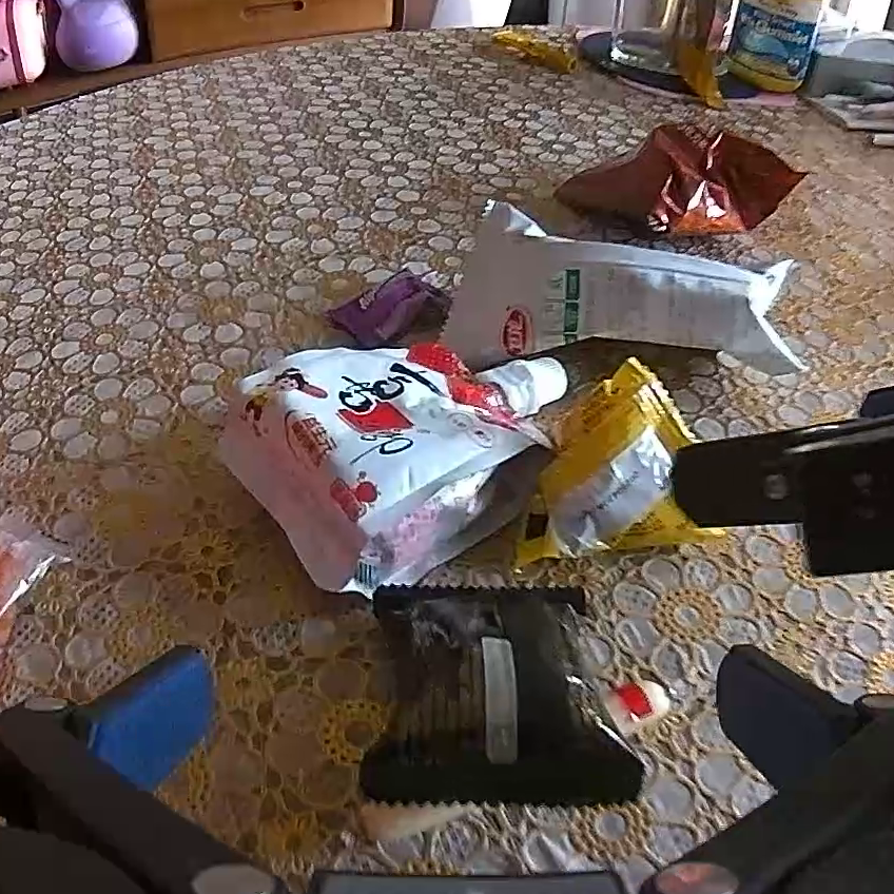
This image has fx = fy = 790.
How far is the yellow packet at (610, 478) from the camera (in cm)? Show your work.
True span ~ 4.8 cm
Opposite edges: (599, 383), (619, 549)
Apparent span = sqrt((619 - 599)**2 + (549 - 383)**2) = 167 px
Depth = focal length * true span / apparent span = 790 * 4.8 / 167 = 22.7 cm
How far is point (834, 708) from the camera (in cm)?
10.1
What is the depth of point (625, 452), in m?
0.21
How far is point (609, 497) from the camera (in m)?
0.21
